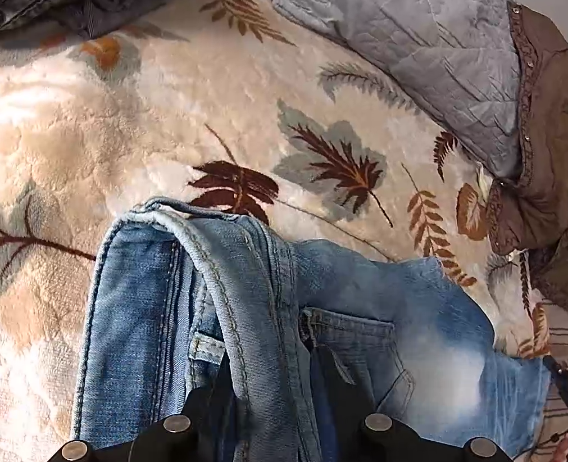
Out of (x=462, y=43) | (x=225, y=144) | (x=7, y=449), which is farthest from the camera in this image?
(x=462, y=43)

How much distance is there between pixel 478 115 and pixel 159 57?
0.51 meters

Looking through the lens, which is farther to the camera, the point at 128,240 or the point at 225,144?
the point at 225,144

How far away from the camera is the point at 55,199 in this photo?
0.16 metres

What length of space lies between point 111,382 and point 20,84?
0.19 m

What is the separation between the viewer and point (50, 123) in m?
0.17

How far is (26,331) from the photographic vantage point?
13.4cm

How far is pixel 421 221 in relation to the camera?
0.42 metres

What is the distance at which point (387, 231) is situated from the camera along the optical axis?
0.36 m

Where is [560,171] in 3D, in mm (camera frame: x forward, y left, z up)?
(537, -543, 135)

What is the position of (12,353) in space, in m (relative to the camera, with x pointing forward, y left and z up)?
(0.126, 0.131, -0.055)

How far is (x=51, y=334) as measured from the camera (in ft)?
0.46

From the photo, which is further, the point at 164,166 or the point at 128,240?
the point at 164,166

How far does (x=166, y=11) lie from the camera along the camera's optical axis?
0.27 m

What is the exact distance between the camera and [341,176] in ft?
1.12

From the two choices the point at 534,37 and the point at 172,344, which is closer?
the point at 172,344

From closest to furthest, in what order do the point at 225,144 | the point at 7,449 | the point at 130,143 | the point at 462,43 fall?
the point at 7,449
the point at 130,143
the point at 225,144
the point at 462,43

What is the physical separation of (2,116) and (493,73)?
65.6 centimetres

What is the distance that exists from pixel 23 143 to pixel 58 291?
0.292 feet

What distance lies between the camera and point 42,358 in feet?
0.44

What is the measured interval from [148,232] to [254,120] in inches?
6.34

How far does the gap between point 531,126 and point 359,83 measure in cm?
34.8

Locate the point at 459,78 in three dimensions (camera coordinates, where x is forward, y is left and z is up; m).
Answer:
(0.480, -0.277, 0.249)
